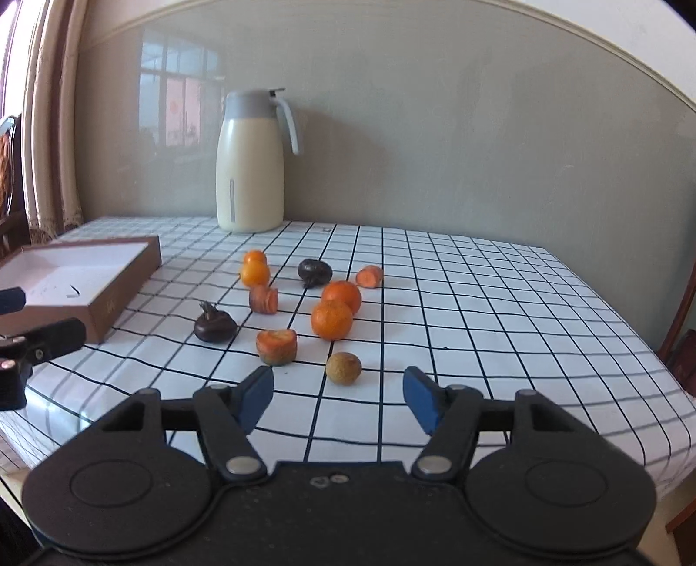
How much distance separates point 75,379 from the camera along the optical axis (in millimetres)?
219

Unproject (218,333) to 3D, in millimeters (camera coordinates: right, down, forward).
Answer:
(-114, 35, 286)

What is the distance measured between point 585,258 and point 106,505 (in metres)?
0.886

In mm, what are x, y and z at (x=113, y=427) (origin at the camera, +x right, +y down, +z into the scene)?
(-59, 34, 64)

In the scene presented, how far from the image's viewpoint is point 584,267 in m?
0.640

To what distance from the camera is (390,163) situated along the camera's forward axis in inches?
24.22

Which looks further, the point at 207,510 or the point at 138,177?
the point at 138,177

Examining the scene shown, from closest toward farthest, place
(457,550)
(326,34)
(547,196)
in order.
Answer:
1. (457,550)
2. (326,34)
3. (547,196)

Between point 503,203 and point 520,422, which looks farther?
point 503,203

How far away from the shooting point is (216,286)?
0.398 meters

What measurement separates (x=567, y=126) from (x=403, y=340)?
63.1 cm

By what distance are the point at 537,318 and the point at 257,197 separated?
490mm

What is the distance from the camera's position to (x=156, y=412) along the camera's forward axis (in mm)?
71

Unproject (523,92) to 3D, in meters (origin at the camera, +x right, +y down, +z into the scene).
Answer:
(0.382, -0.426, 0.499)

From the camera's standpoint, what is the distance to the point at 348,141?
60.5cm

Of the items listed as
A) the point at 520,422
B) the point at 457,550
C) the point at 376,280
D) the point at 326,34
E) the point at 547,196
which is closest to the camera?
the point at 457,550

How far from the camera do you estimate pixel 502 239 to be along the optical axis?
649 millimetres

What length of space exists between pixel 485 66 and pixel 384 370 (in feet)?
2.061

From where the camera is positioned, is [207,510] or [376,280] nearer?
[207,510]

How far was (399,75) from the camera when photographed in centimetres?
52.9

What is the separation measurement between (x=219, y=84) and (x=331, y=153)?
30.9cm

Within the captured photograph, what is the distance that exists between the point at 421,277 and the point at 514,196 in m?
0.355

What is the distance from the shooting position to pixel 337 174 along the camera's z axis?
63.7cm
